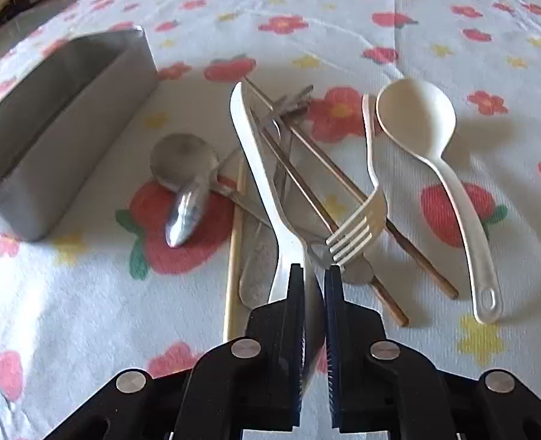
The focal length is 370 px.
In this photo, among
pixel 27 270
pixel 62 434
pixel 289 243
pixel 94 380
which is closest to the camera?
pixel 62 434

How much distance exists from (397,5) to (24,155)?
45.9 centimetres

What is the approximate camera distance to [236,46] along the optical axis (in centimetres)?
35.3

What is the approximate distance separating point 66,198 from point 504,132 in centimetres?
32.4

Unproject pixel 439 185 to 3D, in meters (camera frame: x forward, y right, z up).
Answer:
(0.208, 0.103, 0.020)

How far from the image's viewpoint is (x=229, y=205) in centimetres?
22.2

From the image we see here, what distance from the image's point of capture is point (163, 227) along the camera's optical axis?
21.8cm

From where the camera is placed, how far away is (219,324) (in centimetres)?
17.5

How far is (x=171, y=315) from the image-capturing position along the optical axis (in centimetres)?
18.1

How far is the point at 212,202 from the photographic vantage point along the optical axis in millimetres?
224

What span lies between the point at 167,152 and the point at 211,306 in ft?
0.366

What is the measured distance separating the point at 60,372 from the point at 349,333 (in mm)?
166

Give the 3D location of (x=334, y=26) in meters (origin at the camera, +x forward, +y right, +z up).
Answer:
(0.360, 0.066, 0.212)

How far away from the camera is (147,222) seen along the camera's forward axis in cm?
22.2

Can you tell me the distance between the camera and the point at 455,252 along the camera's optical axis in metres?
0.179

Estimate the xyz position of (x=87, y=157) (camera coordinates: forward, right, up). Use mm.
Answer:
(251, -139, 44)

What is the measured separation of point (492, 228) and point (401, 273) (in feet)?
0.210

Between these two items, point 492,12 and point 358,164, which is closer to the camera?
point 358,164

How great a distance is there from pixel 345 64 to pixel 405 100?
0.321ft

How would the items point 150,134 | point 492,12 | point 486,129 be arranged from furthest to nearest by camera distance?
point 492,12, point 150,134, point 486,129

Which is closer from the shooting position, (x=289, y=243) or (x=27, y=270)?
(x=289, y=243)

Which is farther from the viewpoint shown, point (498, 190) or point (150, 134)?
point (150, 134)

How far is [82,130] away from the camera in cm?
24.0
